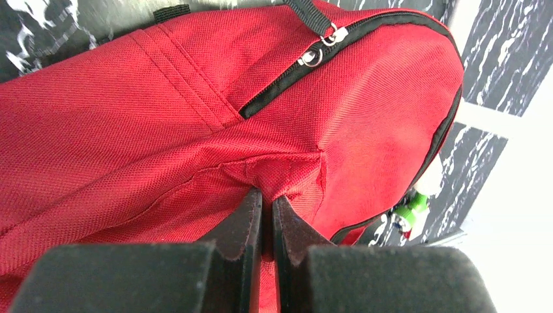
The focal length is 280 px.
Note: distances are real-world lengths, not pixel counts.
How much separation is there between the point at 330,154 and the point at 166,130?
0.087m

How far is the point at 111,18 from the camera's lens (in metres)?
0.182

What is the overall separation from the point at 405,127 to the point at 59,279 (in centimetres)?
21.1

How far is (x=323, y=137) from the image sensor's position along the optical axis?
0.142 m

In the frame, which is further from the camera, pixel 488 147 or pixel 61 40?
pixel 488 147

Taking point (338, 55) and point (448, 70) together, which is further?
point (448, 70)

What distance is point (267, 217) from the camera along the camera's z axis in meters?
0.124

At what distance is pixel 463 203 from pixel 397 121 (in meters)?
0.634

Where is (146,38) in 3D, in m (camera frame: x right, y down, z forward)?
(-0.066, -0.064, 0.147)

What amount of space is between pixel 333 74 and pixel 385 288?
0.438 ft

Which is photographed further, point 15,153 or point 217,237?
point 15,153

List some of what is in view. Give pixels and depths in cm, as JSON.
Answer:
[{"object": "black-trimmed zipper", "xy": [338, 46], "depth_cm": 14.8}, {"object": "red fabric", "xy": [287, 173], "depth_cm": 13.3}]

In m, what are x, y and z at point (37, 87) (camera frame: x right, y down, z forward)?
(-0.112, -0.035, 0.133)

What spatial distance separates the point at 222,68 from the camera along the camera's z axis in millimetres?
150

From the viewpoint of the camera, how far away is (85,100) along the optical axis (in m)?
0.134

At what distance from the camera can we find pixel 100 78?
0.451 ft

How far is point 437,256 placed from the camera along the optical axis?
0.106ft

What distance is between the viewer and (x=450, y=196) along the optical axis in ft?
2.005
